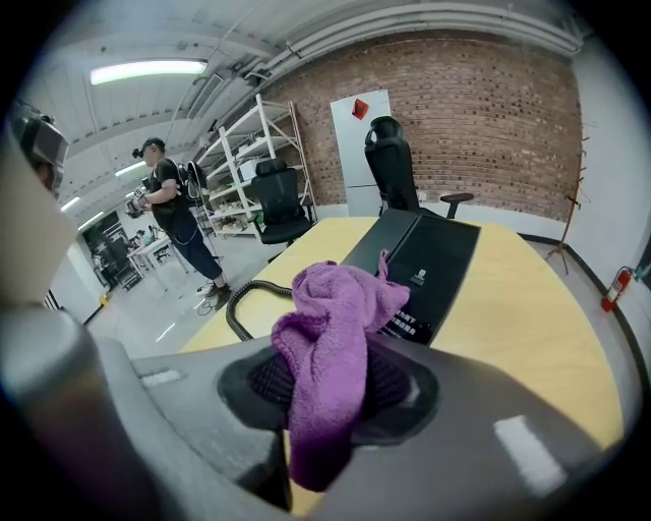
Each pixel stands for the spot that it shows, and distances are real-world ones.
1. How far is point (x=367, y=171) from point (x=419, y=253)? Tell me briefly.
About 1.41 m, straight-line.
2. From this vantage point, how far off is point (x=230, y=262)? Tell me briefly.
Close to 2.12 m.
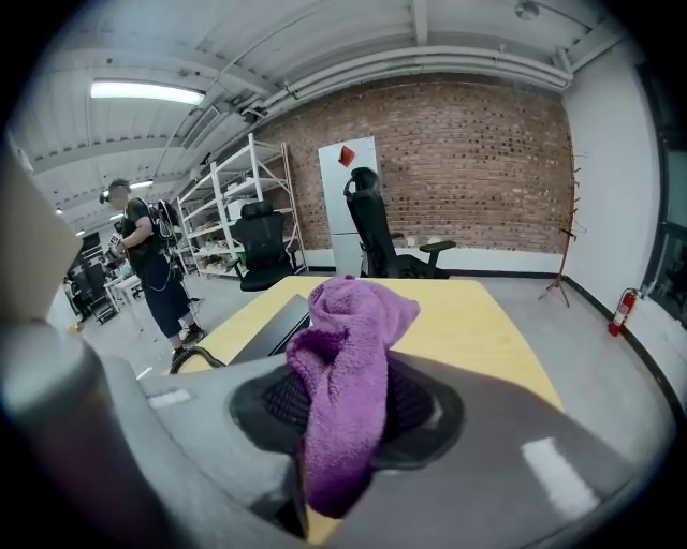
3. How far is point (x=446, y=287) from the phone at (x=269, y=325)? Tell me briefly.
About 0.38 m, straight-line.
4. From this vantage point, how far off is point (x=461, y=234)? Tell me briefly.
Close to 1.60 m.
